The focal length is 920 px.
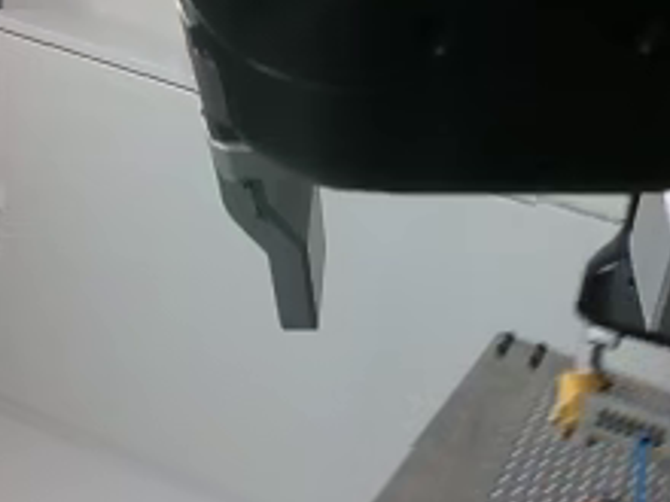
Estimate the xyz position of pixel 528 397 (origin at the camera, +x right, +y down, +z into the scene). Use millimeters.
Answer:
(154, 117, 726)

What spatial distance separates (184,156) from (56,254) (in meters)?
0.324

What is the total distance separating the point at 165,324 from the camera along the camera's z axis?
5.180 ft

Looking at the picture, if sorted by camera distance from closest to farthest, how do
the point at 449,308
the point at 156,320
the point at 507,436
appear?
the point at 507,436
the point at 449,308
the point at 156,320

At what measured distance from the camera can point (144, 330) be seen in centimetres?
160.1

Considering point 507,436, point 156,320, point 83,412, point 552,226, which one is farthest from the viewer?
point 83,412

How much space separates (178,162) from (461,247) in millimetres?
475

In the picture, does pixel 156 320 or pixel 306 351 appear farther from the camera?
pixel 156 320

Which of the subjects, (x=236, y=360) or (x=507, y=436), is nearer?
(x=507, y=436)

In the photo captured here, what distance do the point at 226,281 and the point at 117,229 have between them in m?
0.212

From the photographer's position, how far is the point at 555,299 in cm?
129.4

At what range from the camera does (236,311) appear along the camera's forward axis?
1.517 m

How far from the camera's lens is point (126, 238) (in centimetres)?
156.6

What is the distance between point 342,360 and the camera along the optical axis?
1.460 metres

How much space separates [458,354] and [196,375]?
1.533ft

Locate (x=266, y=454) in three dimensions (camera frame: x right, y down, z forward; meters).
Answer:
(-0.114, 0.342, 1.565)

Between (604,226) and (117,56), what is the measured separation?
0.795 metres

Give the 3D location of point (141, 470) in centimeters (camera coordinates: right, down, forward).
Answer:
(-34.0, 38.8, 167.0)

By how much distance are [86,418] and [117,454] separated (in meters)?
0.086

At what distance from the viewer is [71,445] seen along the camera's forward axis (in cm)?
170.1

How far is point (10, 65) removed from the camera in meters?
1.569

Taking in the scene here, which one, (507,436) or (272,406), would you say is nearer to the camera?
(507,436)

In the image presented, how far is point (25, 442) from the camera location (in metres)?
1.682
